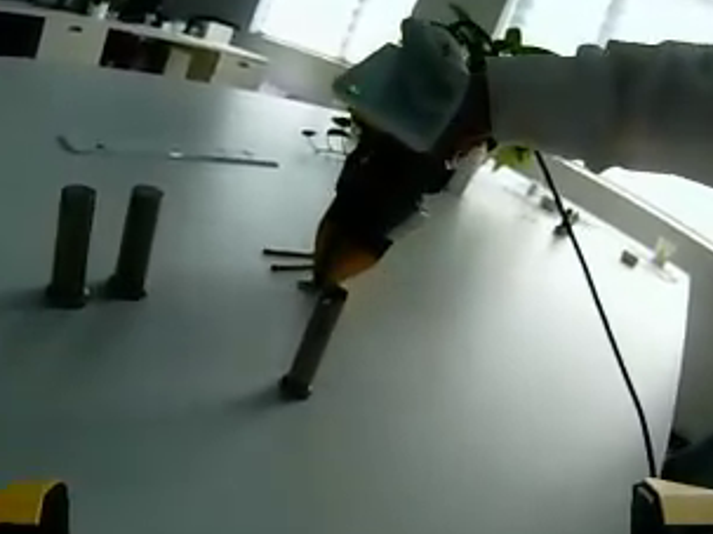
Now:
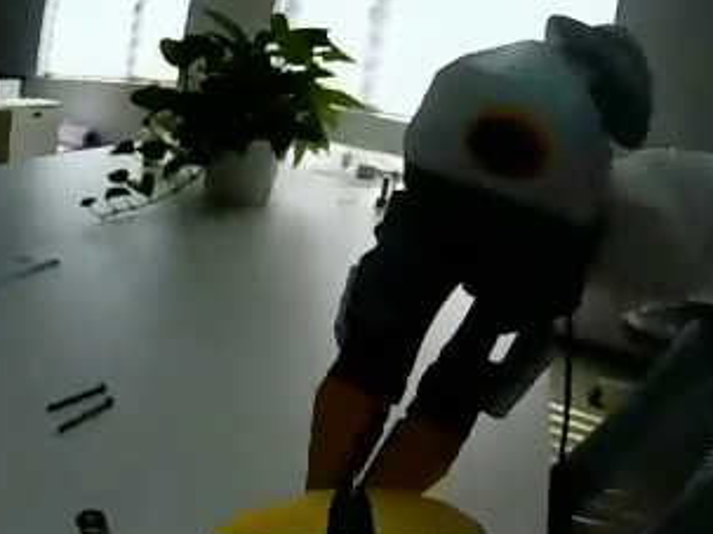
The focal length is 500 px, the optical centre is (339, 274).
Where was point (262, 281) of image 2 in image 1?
[454, 241]
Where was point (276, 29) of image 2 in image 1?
[510, 40]
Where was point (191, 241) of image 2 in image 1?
hidden
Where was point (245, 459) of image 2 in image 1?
[429, 345]
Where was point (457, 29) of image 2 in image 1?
hidden
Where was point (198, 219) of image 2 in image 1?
hidden
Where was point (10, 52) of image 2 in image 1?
[229, 1]
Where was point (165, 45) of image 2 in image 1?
[408, 25]
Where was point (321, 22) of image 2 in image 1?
hidden
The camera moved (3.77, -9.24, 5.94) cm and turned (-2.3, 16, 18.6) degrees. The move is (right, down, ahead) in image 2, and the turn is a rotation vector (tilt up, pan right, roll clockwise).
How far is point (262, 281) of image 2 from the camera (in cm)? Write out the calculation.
Match in image 1: (454, 241)
Lens distortion: small
Corrected for the turn = (454, 241) rotated by (2.3, -16, -18.6) degrees = (296, 210)
Shift in y = 210 - 281 = -71 px
Pixels from centre = 210 - 274 = -64 px
Depth = (focal length × move down - pixels from centre × move ahead) / shift = (500 × (-9.24) - (-64) × 5.94) / (-71) = (-4620 - (-380.16)) / (-71) = -4239.84 / (-71) = 59.7 cm
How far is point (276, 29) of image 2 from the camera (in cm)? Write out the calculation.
Match in image 1: (510, 40)
Lens distortion: too large to triangulate
Estimated depth ≈ 84.0 cm
